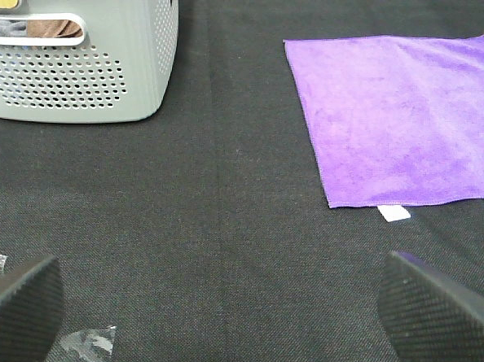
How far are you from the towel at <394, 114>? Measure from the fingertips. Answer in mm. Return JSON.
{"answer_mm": 401}
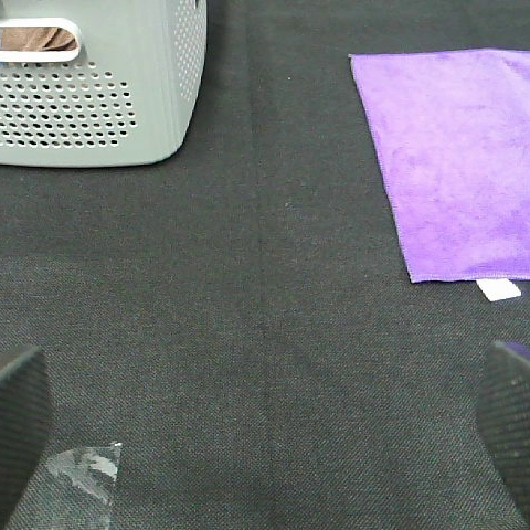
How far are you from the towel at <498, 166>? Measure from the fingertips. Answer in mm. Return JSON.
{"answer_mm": 390}
